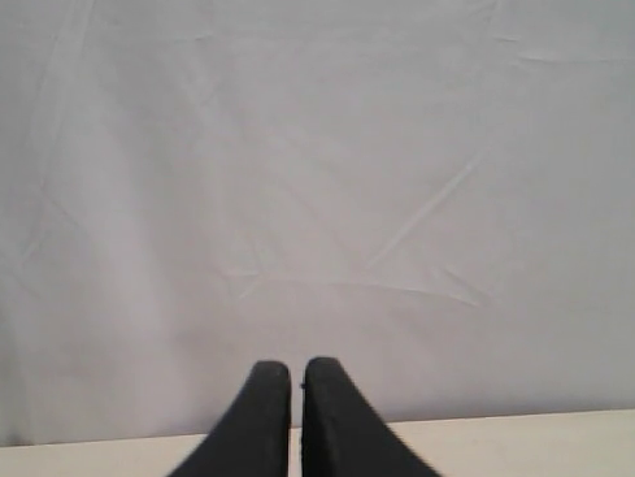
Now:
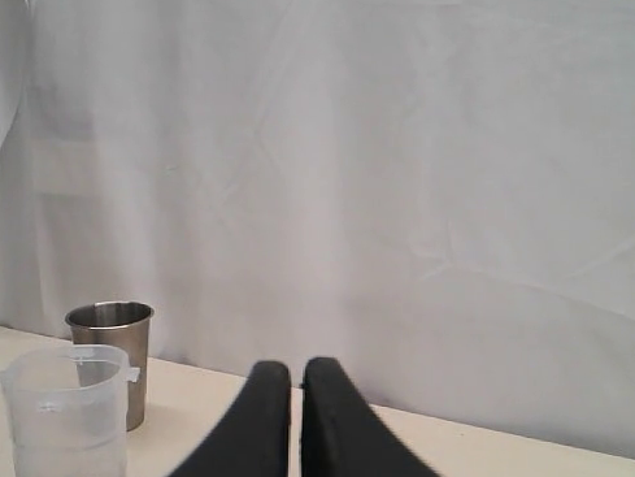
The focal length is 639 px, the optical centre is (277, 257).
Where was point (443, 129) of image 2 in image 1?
[226, 153]
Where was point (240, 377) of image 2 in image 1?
[81, 443]
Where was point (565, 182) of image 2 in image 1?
[343, 182]
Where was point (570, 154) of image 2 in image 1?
[342, 156]
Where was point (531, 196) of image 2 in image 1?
[318, 201]
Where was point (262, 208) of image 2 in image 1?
[67, 263]
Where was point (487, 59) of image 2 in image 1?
[250, 82]
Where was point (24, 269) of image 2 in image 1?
out of view
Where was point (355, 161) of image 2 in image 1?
[151, 198]
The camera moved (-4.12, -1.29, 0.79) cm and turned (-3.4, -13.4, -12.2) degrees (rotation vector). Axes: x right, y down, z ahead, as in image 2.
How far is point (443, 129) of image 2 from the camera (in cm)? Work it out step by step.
Match in image 1: (226, 153)
Lens distortion: small
With the camera's turn undone = (226, 153) rotated by (3.4, 13.4, 12.2) degrees = (404, 120)
Shift in x = 404 - 443 = -39 px
Pixels from centre = 404 - 277 = 127 px
Depth = (focal length * move right - pixels from centre * move ahead) / shift = (639 * (-4.12) - 127 * 0.79) / (-39) = (-2632.68 - 100.33) / (-39) = -2733.01 / (-39) = 70.1 cm
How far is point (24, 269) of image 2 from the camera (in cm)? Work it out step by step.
Match in image 1: out of view, so can't triangulate
Estimated depth ≈ 95.7 cm
